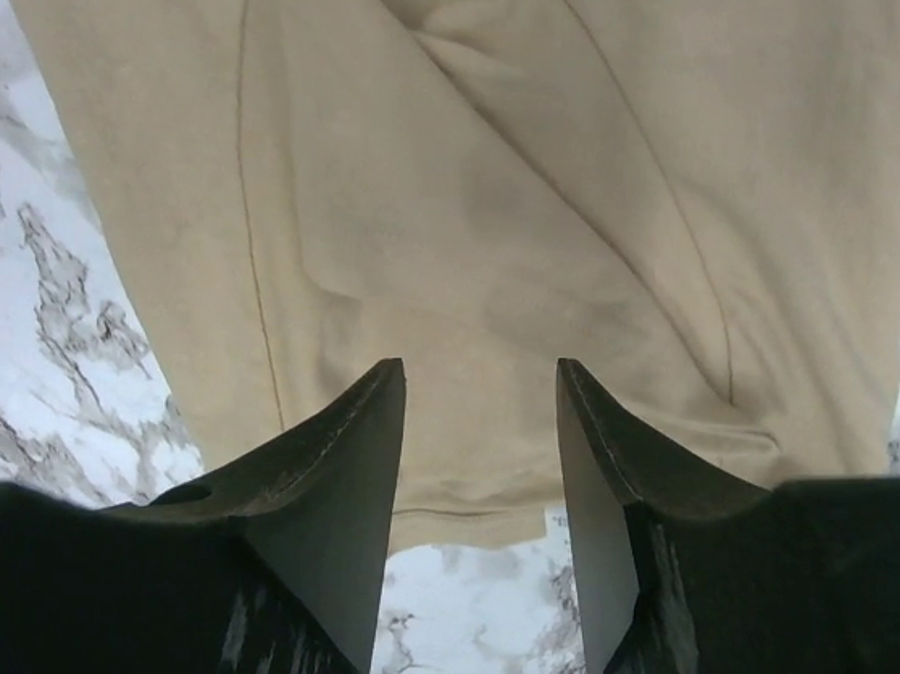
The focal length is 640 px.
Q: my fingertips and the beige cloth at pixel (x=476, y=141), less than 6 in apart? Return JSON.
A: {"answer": true}
